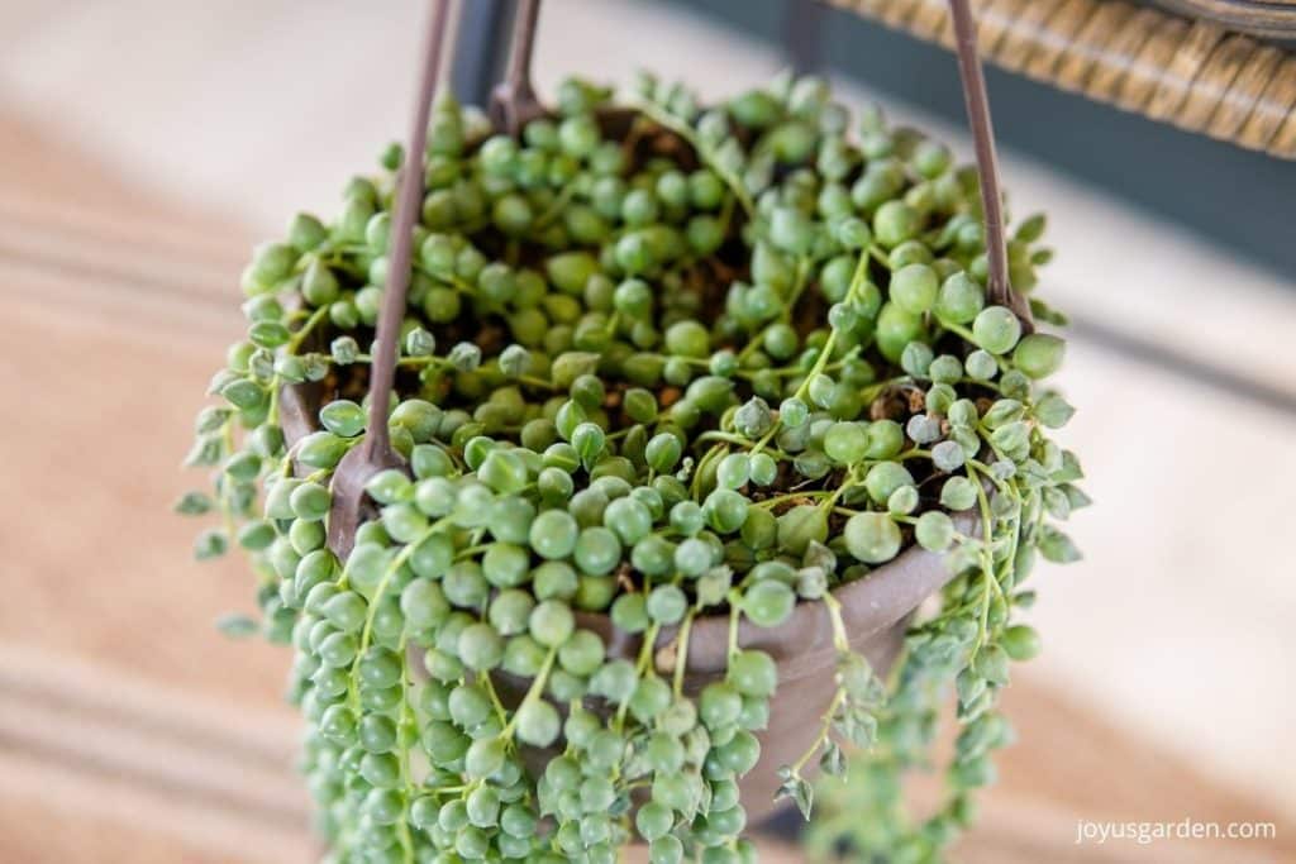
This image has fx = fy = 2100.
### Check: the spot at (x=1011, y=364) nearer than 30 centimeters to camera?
no

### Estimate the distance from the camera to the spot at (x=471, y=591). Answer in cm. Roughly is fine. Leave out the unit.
42

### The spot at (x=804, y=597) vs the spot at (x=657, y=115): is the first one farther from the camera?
no

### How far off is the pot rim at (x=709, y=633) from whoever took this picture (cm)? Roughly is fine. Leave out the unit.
42

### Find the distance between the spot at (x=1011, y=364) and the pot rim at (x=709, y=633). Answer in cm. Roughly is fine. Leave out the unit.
10

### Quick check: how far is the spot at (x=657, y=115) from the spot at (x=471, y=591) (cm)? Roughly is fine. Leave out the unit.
19

